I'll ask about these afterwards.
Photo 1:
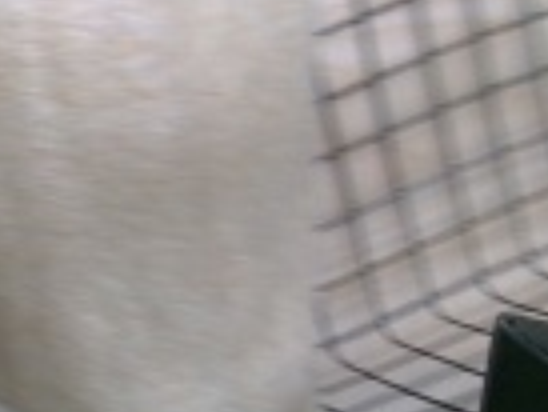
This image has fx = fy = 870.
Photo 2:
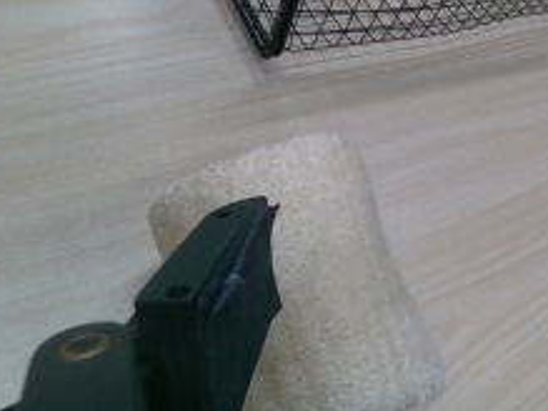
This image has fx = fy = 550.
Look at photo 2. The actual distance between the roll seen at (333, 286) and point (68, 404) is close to 0.080m.
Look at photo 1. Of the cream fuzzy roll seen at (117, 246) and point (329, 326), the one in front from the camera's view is the cream fuzzy roll seen at (117, 246).
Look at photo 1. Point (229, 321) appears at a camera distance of 0.121m.
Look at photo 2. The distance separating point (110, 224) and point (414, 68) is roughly 0.165m.
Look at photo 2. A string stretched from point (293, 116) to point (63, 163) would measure 0.091m.
